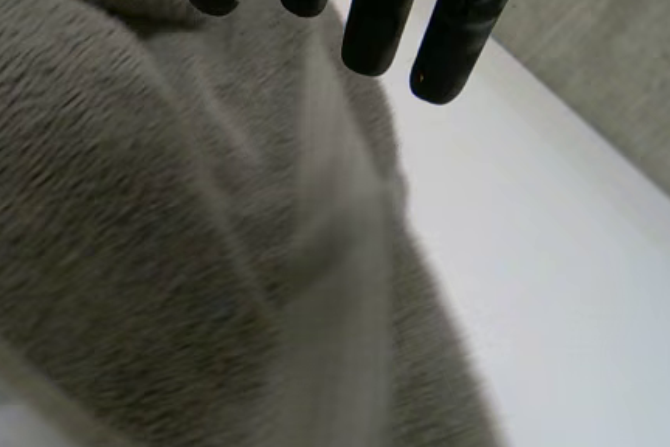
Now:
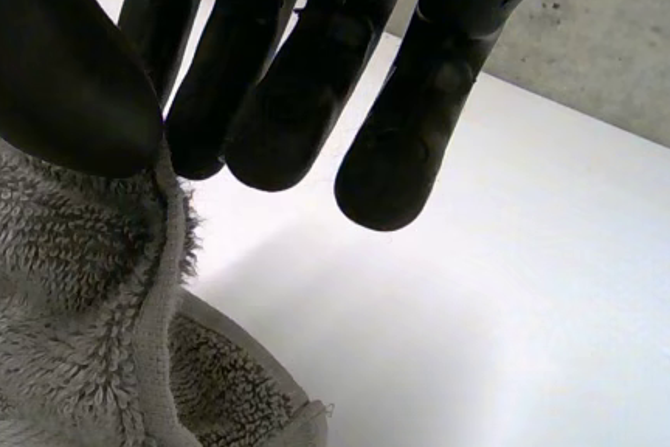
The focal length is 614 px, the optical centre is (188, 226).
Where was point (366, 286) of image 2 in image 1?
[562, 388]
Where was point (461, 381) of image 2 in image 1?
out of view
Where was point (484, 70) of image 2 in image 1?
[656, 183]
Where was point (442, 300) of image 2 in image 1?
[629, 429]
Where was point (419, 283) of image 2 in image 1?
[608, 403]
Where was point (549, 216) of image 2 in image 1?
out of view
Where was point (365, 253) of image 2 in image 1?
[561, 352]
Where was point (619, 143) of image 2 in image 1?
out of view
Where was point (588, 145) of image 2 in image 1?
out of view
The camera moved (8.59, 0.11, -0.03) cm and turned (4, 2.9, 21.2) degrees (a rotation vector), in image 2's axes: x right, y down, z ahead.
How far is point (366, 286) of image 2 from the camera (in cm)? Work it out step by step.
In image 1: (562, 388)
Lens distortion: small
Without the rotation = (562, 388) rotated by (-4, -2.9, -21.2) degrees = (565, 289)
Disparity in x = 565 - 366 = 199 px
Pixels from centre = 565 - 188 = 377 px
Depth = (focal length × move right - pixels from centre × move ahead) / disparity = (614 × 8.59 - 377 × (-0.03)) / 199 = (5274.26 - (-11.31)) / 199 = 5285.57 / 199 = 26.6 cm
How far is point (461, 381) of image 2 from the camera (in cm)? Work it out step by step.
In image 1: out of view, so can't triangulate
Estimated depth ≈ 22.3 cm
